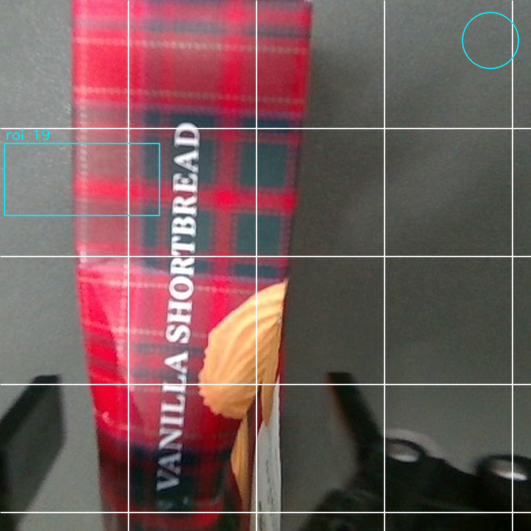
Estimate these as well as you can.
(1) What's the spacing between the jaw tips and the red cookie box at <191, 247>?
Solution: 0.088 m
